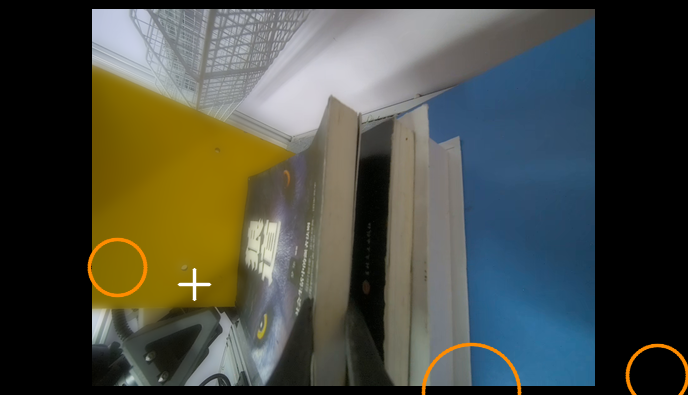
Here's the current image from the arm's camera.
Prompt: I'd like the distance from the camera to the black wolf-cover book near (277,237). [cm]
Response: 14.2 cm

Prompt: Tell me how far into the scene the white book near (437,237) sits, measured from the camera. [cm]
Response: 12.9 cm

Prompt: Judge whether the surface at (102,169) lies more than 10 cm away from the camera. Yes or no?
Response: yes

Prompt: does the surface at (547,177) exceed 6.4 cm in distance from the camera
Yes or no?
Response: yes

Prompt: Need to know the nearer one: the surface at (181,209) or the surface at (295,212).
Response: the surface at (295,212)

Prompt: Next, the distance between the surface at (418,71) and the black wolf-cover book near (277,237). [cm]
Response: 34.8 cm

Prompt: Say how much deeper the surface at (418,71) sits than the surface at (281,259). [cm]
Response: 22.6 cm

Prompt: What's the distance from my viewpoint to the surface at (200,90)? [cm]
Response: 18.1 cm

